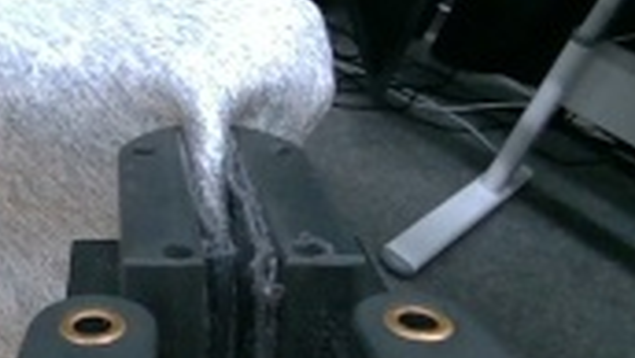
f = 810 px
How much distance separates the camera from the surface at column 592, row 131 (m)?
2.04 meters.
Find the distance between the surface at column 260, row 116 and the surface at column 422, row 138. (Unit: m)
1.71 meters.
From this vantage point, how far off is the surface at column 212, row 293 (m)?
0.09 meters.
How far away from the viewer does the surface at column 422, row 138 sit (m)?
1.85 meters.
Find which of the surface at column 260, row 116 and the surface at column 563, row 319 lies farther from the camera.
The surface at column 563, row 319.
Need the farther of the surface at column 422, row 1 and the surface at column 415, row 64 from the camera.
The surface at column 415, row 64.
